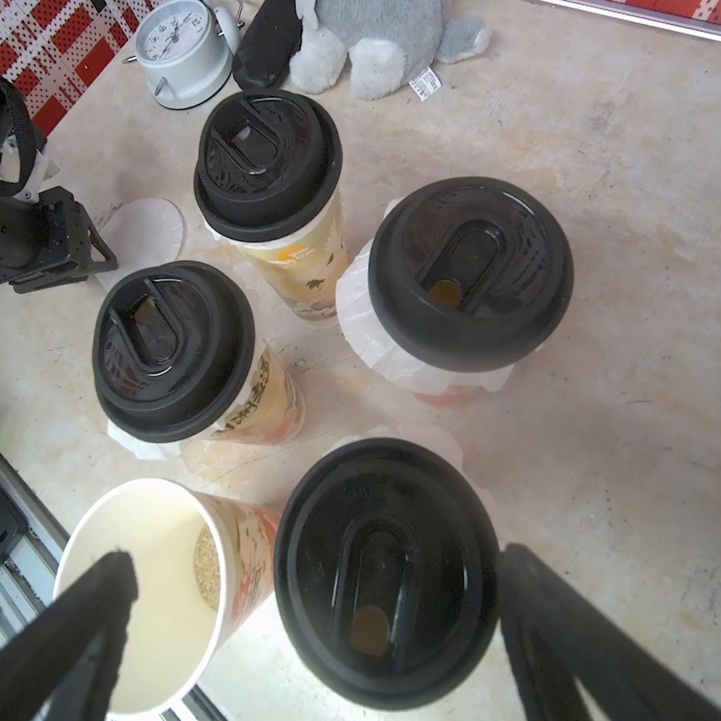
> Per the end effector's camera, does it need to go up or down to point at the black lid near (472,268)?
up
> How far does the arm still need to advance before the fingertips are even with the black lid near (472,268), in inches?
4.4 inches
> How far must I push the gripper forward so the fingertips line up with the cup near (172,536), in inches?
4.9 inches
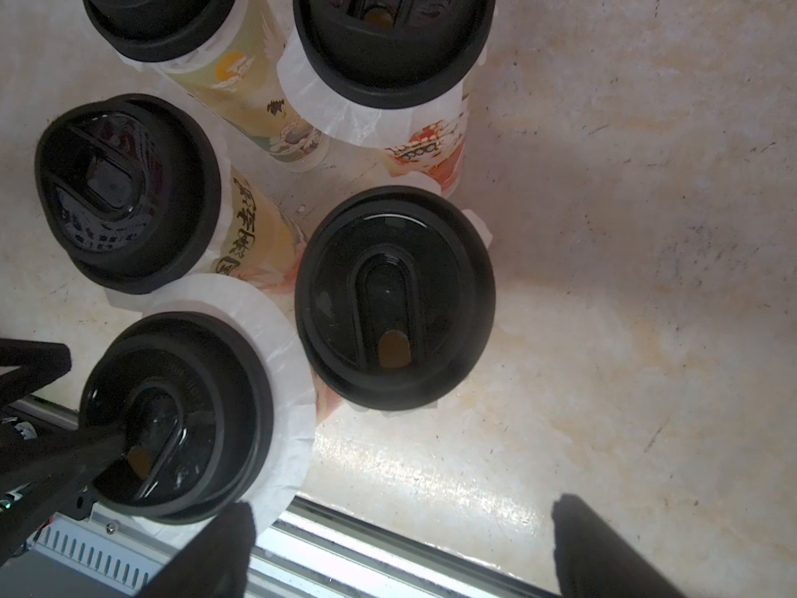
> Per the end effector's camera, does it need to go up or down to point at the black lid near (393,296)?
up
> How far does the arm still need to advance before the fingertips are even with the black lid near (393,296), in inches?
3.0 inches
